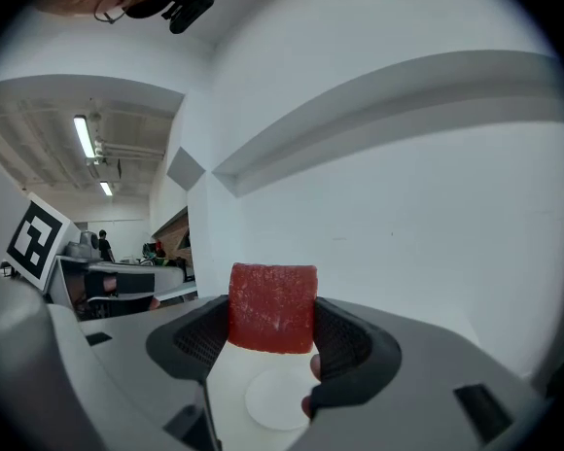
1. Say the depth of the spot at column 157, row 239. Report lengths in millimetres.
3525 mm from the camera.
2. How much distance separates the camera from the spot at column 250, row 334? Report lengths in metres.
I'd estimate 0.085 m.
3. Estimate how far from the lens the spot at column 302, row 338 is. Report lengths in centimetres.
Depth: 8.3 cm.
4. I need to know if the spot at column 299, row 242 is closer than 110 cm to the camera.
yes
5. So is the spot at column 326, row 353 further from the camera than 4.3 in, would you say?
no
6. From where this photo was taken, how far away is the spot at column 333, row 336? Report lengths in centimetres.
Maybe 6.9 cm.
